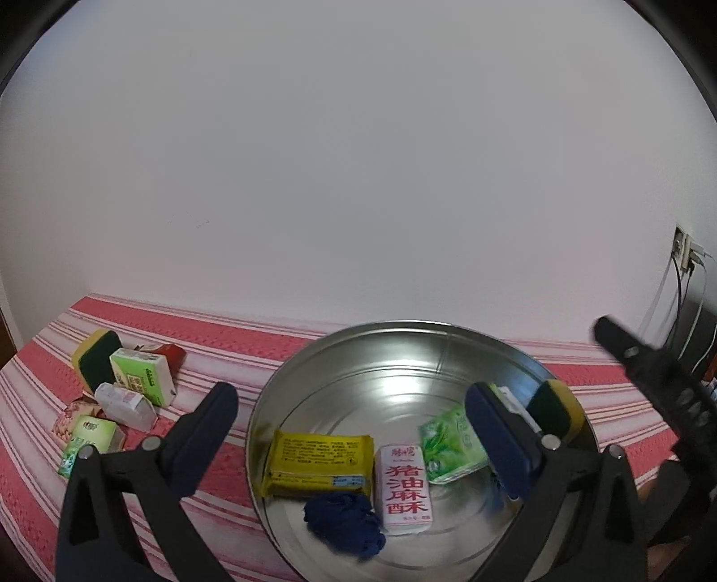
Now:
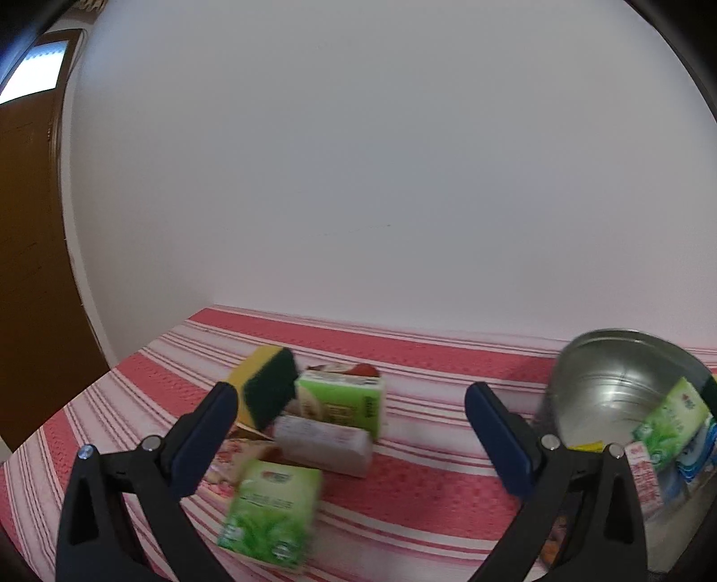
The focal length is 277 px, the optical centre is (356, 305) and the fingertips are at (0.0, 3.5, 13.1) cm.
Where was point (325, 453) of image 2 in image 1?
[119, 411]
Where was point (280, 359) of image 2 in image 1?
[106, 339]
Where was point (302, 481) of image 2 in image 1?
[102, 429]
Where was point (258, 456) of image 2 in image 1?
[88, 413]
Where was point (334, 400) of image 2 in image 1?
[131, 371]
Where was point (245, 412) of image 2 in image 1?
[83, 381]
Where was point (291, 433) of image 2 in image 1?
[103, 395]
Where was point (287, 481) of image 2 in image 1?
[95, 429]
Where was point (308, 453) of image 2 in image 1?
[112, 411]
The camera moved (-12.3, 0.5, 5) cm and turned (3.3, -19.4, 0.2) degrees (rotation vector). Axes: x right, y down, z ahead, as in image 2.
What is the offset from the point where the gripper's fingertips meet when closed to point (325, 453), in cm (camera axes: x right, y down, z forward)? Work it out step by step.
In image 1: (119, 411)
Lens distortion: too large to triangulate
Depth ≈ 17.1 cm
Right of the camera ≈ -2.2 cm
Down from the camera ≈ 10.2 cm
From the fingertips = (right, down, depth) − fingertips = (-2.2, 10.2, 17.1) − (0.0, 3.5, 13.1) = (-2.2, 6.7, 4.0) cm
Between the fingers? no
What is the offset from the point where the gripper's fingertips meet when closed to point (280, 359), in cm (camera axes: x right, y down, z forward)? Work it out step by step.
In image 1: (106, 339)
Lens distortion: too large to triangulate
Depth ≈ 23.3 cm
Right of the camera ≈ -6.7 cm
Down from the camera ≈ 4.7 cm
From the fingertips = (right, down, depth) − fingertips = (-6.7, 4.7, 23.3) − (0.0, 3.5, 13.1) = (-6.7, 1.2, 10.2) cm
Between the fingers? no
